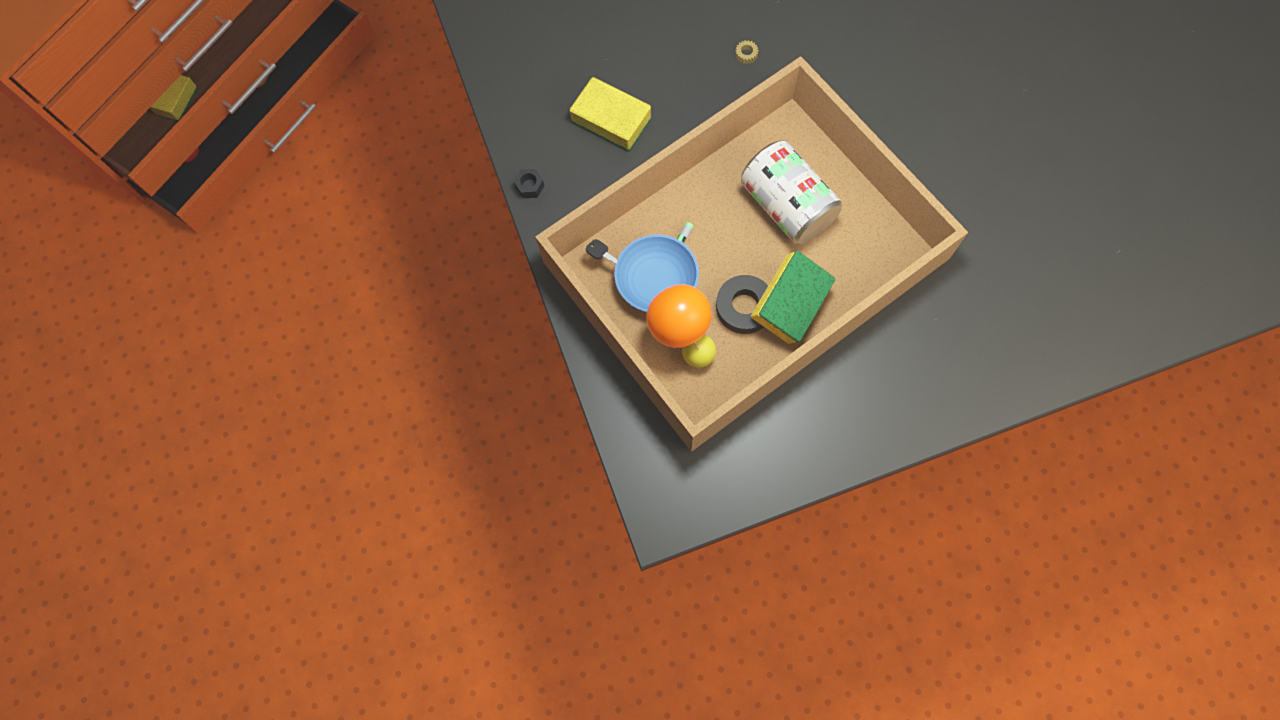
> The bowl at (654, 268) is less than 200 cm from camera, true?
[A] Yes [B] No
A
> From this vantage point, how far off is the gear at (746, 57)?
[A] 86.1 cm [B] 124.4 cm [C] 59.6 cm
B
> Measure how far the spot at (1235, 148) and the gear at (746, 57) are from each other.
[A] 116.5 cm [B] 62.8 cm
B
